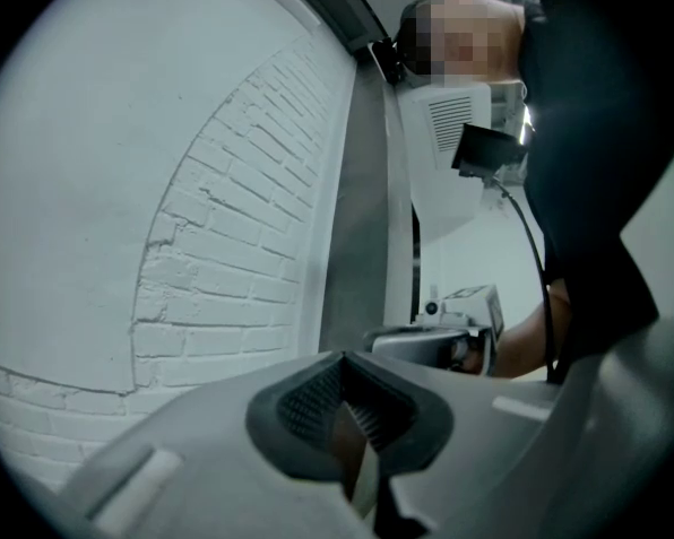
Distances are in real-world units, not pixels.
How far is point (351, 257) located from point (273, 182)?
30.5 cm

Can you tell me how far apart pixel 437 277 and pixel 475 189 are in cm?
147.2

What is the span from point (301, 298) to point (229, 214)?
0.301m

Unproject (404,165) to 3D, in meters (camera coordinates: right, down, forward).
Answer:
(0.318, -0.490, 0.704)

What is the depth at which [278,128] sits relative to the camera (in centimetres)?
38.9

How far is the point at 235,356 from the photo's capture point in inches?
12.80

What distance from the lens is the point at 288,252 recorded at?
1.494 feet

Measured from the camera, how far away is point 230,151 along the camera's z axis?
0.961ft

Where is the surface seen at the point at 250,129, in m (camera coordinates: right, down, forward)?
(-0.211, -0.347, 0.322)

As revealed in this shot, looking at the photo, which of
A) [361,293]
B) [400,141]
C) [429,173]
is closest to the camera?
[361,293]

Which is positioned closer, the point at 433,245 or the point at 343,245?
the point at 343,245

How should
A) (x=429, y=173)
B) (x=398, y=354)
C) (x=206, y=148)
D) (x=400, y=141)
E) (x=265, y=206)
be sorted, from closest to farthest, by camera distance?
(x=398, y=354), (x=206, y=148), (x=265, y=206), (x=400, y=141), (x=429, y=173)

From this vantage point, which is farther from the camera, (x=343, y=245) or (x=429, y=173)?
(x=429, y=173)

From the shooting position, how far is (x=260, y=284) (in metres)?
0.386

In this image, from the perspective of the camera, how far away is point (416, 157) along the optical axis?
1.399 metres

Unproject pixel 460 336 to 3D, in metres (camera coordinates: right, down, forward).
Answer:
(0.119, 0.064, 0.138)

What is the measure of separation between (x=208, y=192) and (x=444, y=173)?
2.099 metres

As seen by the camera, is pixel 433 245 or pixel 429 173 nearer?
pixel 429 173

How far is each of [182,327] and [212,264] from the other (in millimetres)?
132

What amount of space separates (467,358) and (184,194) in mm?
480

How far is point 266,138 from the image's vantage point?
363mm

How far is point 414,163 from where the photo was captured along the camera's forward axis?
58.24 inches

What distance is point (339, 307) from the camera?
0.503 metres
